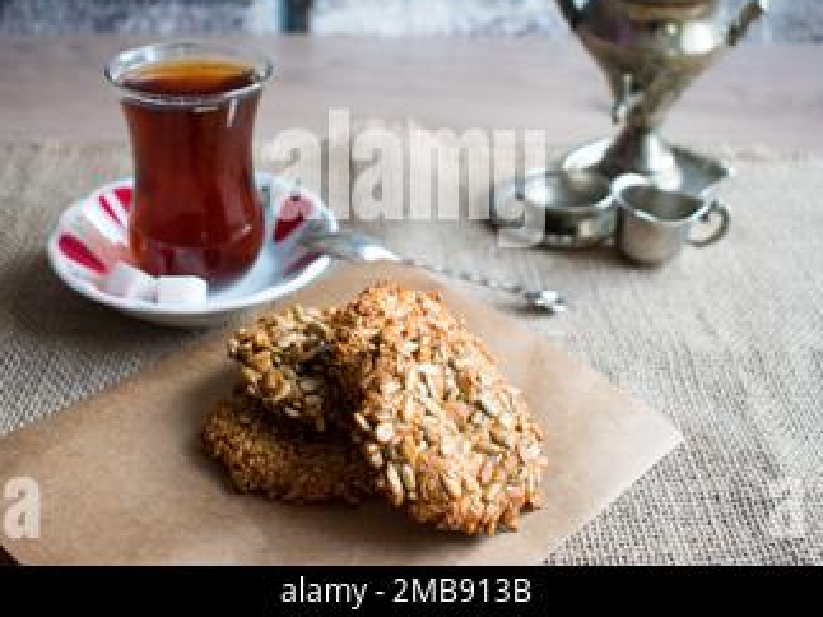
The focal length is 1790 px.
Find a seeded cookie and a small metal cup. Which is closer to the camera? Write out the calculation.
Seeded cookie: at (436, 414), depth: about 57.0 cm
Small metal cup: at (663, 220), depth: about 71.3 cm
Compare the depths: 57.0 < 71.3
Answer: seeded cookie
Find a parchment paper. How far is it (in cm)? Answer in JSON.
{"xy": [200, 516], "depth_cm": 56.1}
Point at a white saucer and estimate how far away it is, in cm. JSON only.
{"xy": [110, 246], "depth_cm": 69.6}
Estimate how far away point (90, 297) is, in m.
0.65
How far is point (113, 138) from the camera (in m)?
0.81
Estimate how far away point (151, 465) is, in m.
0.58
